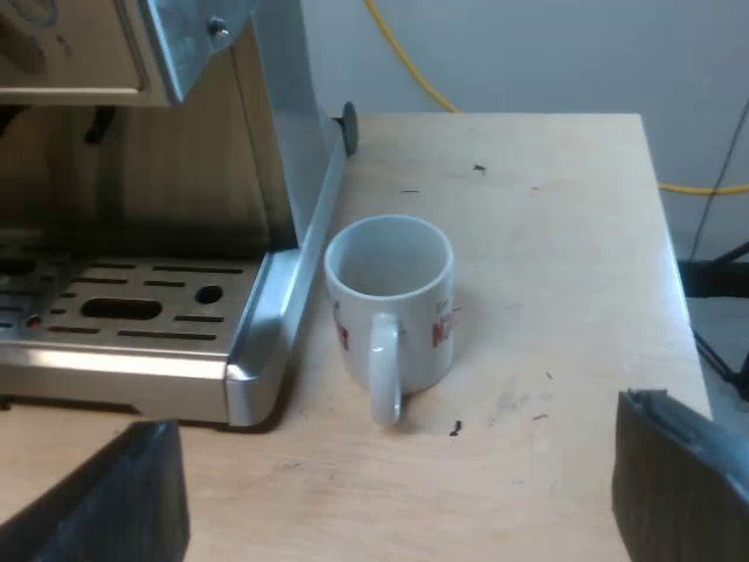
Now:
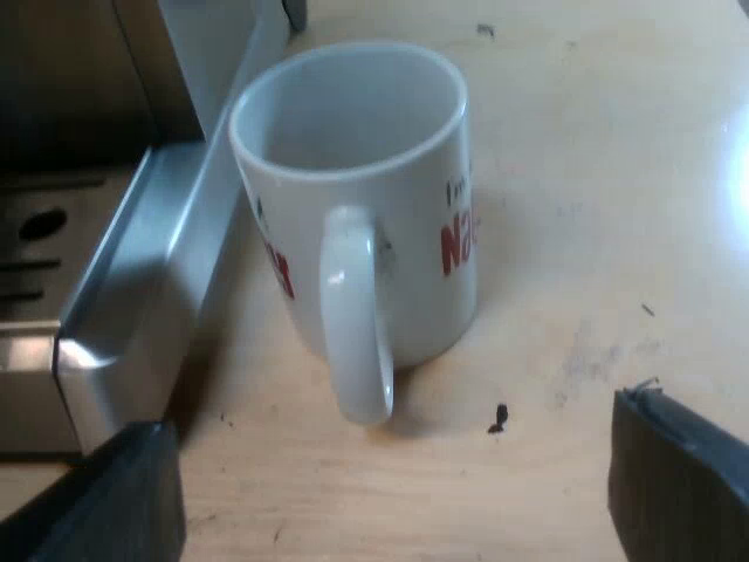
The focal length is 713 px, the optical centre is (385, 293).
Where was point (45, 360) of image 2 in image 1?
[219, 373]
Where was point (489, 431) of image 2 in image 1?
[450, 434]
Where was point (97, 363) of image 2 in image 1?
[246, 378]
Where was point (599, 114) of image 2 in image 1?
[545, 241]
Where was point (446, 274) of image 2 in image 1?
[434, 347]
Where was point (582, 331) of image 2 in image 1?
[509, 383]
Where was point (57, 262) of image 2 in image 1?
[222, 318]
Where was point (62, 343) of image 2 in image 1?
[229, 365]
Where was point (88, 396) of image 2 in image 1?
[239, 395]
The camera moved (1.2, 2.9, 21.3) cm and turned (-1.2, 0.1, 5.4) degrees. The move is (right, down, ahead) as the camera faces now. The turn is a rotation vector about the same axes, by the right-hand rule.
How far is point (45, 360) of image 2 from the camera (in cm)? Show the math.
Match in image 1: (219, 373)
Lens distortion: small
Without the rotation = (219, 373) rotated by (1.2, -0.1, -5.4) degrees = (226, 373)
Disparity in x = 226 - 45 = 181 px
Pixels from centre = 226 - 385 = -159 px
Depth = (focal length * move right - pixels from centre * move ahead) / disparity = (713 * 1.2 - (-159) * 21.3) / 181 = (855.6 - (-3386.7)) / 181 = 4242.3 / 181 = 23.4 cm
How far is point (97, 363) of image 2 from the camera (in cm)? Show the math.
Match in image 1: (246, 378)
Lens distortion: small
Without the rotation = (246, 378) rotated by (1.2, -0.1, -5.4) degrees = (253, 376)
Disparity in x = 253 - 97 = 156 px
Pixels from centre = 253 - 385 = -132 px
Depth = (focal length * move right - pixels from centre * move ahead) / disparity = (713 * 1.2 - (-132) * 21.3) / 156 = (855.6 - (-2811.6)) / 156 = 3667.2 / 156 = 23.5 cm
